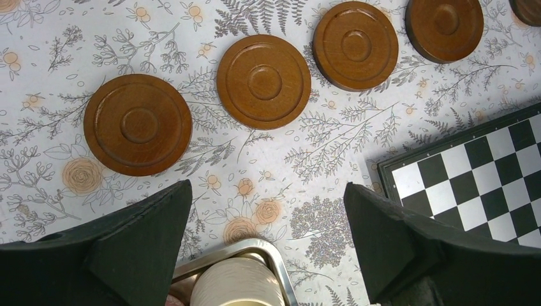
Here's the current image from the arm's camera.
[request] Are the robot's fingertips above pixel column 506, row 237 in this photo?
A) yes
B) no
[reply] A
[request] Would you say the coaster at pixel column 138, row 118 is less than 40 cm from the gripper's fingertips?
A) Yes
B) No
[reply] A
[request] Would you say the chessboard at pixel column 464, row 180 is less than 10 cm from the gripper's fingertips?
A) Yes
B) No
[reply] B
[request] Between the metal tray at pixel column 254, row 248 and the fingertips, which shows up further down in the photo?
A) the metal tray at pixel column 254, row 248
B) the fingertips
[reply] A
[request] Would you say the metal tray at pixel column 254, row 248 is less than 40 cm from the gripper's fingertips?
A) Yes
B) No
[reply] A
